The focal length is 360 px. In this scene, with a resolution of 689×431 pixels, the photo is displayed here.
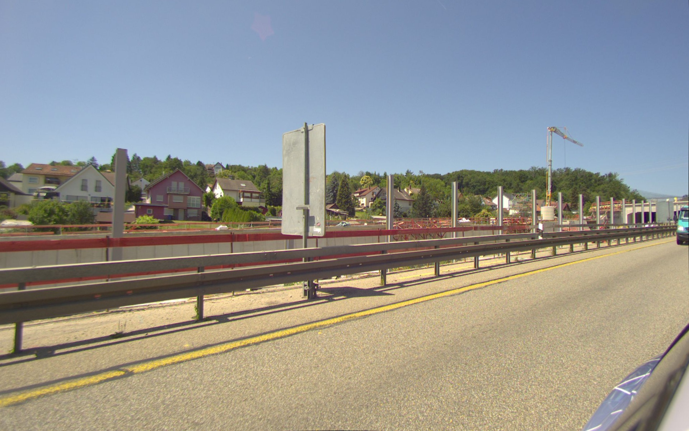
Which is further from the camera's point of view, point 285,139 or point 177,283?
point 177,283

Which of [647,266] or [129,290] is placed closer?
[647,266]

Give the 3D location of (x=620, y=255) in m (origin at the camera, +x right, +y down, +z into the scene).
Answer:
(10.52, 1.60, 13.36)

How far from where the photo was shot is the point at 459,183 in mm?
18585

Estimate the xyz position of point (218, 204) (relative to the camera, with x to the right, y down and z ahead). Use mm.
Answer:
(-24904, -1326, 73191)

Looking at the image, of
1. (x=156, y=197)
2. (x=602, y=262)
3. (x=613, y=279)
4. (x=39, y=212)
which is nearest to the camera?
(x=613, y=279)

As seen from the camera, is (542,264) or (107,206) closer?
(542,264)

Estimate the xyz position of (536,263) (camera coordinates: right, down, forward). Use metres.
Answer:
(6.00, 1.55, 10.89)

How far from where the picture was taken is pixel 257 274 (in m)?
33.7

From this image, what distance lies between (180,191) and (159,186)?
13.4 feet

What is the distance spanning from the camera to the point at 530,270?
9.70 m

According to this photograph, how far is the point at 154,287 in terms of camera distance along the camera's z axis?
92.0 feet

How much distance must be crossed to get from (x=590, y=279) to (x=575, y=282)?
75cm

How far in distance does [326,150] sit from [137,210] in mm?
62763

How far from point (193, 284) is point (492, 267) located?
26.2 m

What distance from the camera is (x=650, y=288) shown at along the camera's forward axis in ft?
24.2

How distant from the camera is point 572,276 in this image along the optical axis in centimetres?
869

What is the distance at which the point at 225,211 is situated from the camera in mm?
70067

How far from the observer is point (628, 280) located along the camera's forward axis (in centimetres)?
819

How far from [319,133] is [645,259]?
41.3 ft

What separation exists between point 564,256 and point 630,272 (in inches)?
150

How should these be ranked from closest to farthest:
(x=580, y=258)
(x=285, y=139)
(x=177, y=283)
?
(x=285, y=139)
(x=580, y=258)
(x=177, y=283)

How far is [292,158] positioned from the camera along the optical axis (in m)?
7.19
